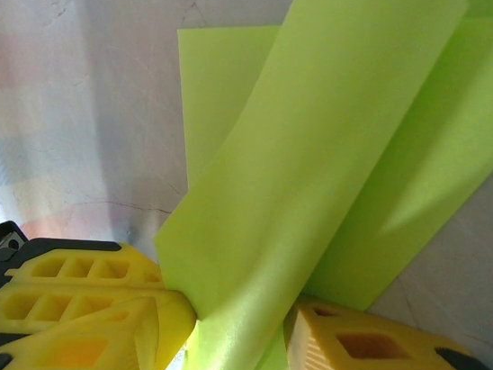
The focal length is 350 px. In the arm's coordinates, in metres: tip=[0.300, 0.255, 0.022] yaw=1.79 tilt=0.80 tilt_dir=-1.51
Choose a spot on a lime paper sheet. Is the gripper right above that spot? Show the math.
Lime paper sheet: pixel (362, 37)
Spot straight below the gripper: (231, 307)
Offset right in the picture ≈ 0.027 m
Offset up in the picture ≈ 0.067 m
Picture right, in the arm's axes = (cos(yaw), sin(yaw)) = (cos(1.79), sin(1.79)) = (-0.217, 0.976)
Picture up, in the arm's axes = (-sin(yaw), cos(yaw)) = (-0.976, -0.217)
Move = offset right · picture right + offset up · picture up = 0.027 · (-0.217, 0.976) + 0.067 · (-0.976, -0.217) = (-0.071, 0.012) m
Goal = tip + move = (0.300, 0.255) + (-0.071, 0.012) = (0.229, 0.267) m
Length of the move = √((-0.071)² + 0.012²) = 0.072 m
Lined up (within 0.02 m)? 0.072 ≥ 0.02, so no
